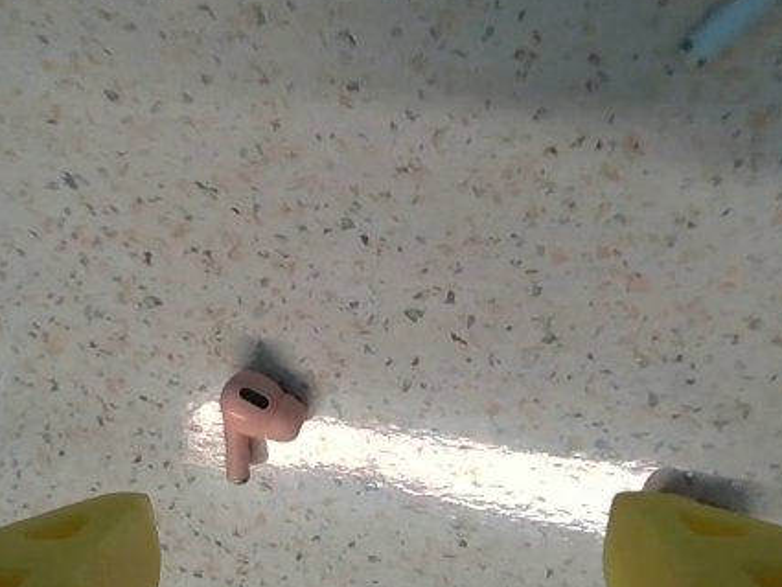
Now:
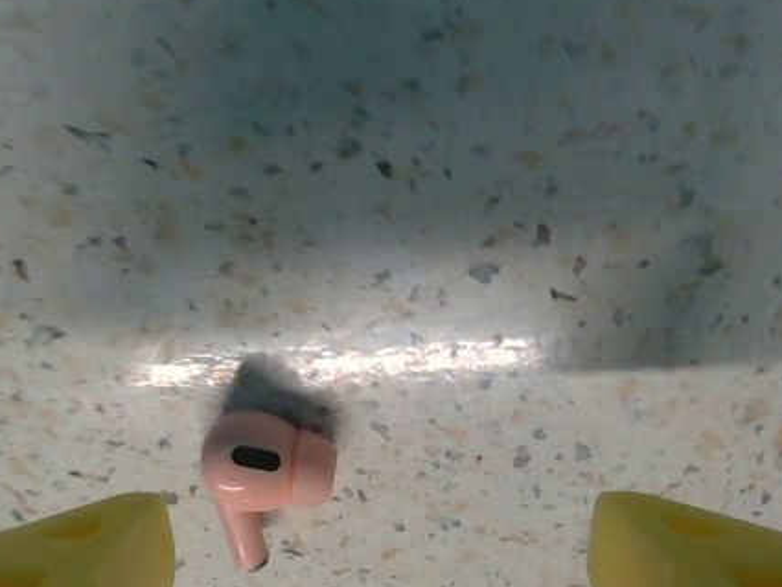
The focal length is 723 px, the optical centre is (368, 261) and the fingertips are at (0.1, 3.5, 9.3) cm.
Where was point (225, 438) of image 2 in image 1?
[238, 383]
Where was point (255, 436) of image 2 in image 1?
[256, 385]
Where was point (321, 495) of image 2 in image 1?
[291, 435]
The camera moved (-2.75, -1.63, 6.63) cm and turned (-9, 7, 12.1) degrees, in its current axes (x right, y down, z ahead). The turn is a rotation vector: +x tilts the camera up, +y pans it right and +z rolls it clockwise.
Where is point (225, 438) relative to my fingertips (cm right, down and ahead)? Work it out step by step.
Same point in image 1: (238, 383)
Lens distortion: small
Without the rotation = (238, 383) rotated by (9, -7, -12.1) degrees = (165, 305)
Disparity in y = 305 - 438 = -133 px
Pixels from centre = 305 - 261 = 44 px
Depth = (focal length · move down - pixels from centre · move ahead) / disparity = (723 · (-1.63) - 44 · 6.63) / (-133) = (-1178.49 - 291.72) / (-133) = -1470.21 / (-133) = 11.1 cm
Right of the camera = (x - centre x) · depth / focal length = (225 - 368) · 11.1 / 723 = -2.2 cm
Down from the camera = (y - centre y) · depth / focal length = (438 - 261) · 11.1 / 723 = 2.7 cm
From the fingertips = (right, down, depth) - fingertips = (-2.2, 2.7, 11.1) - (0.1, 3.5, 9.3) = (-2.3, -0.8, 1.8) cm
Is that point where the fingertips would close? no
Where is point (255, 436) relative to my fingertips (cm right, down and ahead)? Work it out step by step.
Same point in image 1: (256, 385)
Lens distortion: small
Without the rotation = (256, 385) rotated by (9, -7, -12.1) degrees = (184, 303)
Disparity in y = 303 - 436 = -133 px
Pixels from centre = 303 - 261 = 42 px
Depth = (focal length · move down - pixels from centre · move ahead) / disparity = (723 · (-1.63) - 42 · 6.63) / (-133) = (-1178.49 - 278.46) / (-133) = -1456.95 / (-133) = 11.0 cm
Right of the camera = (x - centre x) · depth / focal length = (255 - 368) · 11.0 / 723 = -1.7 cm
Down from the camera = (y - centre y) · depth / focal length = (436 - 261) · 11.0 / 723 = 2.7 cm
From the fingertips = (right, down, depth) - fingertips = (-1.7, 2.7, 11.0) - (0.1, 3.5, 9.3) = (-1.8, -0.8, 1.7) cm
Is that point where the fingertips would close? no
